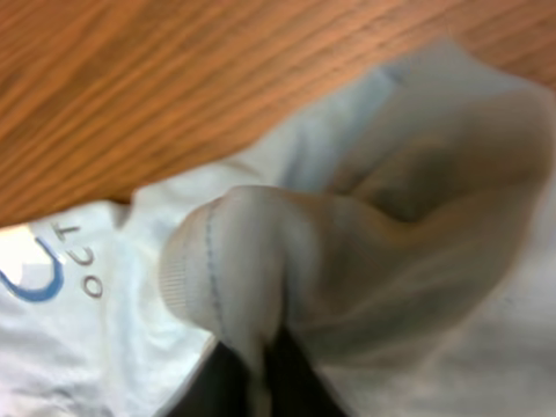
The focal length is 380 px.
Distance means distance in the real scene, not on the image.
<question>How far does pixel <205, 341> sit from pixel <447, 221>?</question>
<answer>13.1 cm</answer>
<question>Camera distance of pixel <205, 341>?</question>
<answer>19.6 cm</answer>
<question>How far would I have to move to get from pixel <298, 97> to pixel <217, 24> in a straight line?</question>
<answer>5.0 cm</answer>
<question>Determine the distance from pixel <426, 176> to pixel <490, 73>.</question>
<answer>4.3 cm</answer>
